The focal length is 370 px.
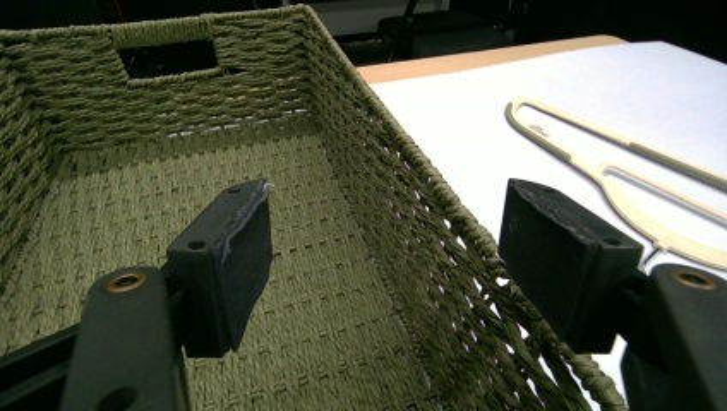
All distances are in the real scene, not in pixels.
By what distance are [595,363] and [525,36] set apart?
1352mm

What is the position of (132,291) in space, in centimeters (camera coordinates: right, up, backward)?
(-4.1, -1.5, -6.5)

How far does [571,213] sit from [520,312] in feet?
0.135

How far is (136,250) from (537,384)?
0.278 metres

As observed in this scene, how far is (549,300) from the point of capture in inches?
3.36

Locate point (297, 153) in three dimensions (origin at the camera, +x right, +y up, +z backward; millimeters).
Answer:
(-66, 52, -371)

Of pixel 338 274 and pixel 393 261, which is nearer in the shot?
pixel 393 261

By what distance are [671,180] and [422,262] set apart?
32.4cm

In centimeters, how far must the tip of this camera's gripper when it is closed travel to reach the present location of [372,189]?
14.2

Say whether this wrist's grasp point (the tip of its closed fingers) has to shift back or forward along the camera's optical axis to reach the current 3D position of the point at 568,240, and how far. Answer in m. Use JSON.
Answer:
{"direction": "back", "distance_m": 0.030}

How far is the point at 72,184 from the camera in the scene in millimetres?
331

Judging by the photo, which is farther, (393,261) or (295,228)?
(295,228)

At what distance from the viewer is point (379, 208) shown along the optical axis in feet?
0.793

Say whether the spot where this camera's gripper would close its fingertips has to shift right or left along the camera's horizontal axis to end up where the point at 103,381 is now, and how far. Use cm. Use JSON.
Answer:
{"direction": "left", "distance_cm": 3.9}

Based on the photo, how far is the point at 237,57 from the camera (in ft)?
1.159

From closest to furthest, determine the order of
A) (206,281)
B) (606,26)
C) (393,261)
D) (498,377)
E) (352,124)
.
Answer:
(206,281), (498,377), (393,261), (352,124), (606,26)

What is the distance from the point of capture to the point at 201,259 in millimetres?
69

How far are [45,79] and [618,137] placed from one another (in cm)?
56.1

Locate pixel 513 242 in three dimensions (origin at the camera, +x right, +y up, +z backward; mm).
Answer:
(40, -10, -100)

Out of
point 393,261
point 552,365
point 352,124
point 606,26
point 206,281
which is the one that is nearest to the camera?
point 206,281

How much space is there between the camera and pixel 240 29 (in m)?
0.339

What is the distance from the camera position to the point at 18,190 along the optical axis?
0.284m

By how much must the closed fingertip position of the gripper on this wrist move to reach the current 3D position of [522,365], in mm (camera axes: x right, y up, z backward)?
(49, -59, -19)

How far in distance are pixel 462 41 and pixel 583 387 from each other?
1.187 meters

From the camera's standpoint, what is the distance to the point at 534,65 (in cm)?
55.2

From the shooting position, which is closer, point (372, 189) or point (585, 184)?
point (372, 189)

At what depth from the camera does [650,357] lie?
65 mm
